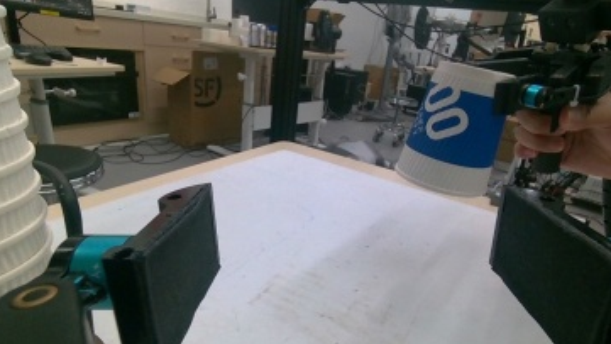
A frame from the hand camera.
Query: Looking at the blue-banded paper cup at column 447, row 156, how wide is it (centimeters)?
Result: 6.3 cm.
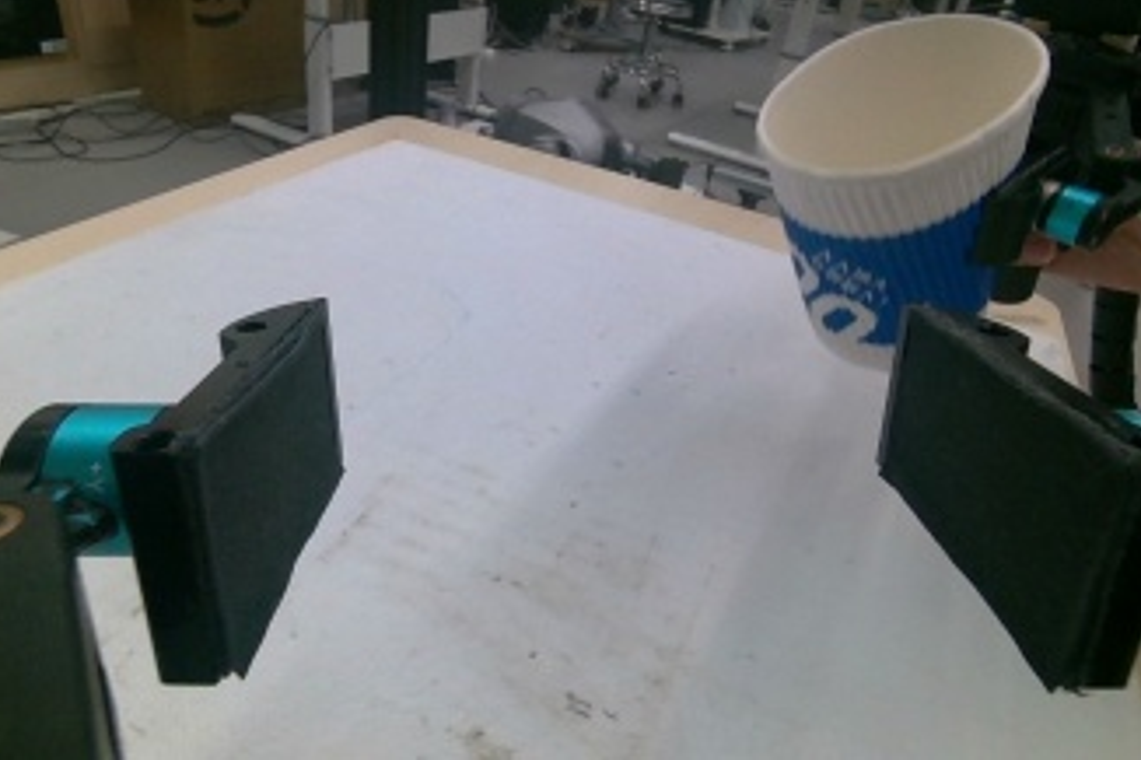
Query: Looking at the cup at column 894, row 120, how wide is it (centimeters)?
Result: 6.1 cm.
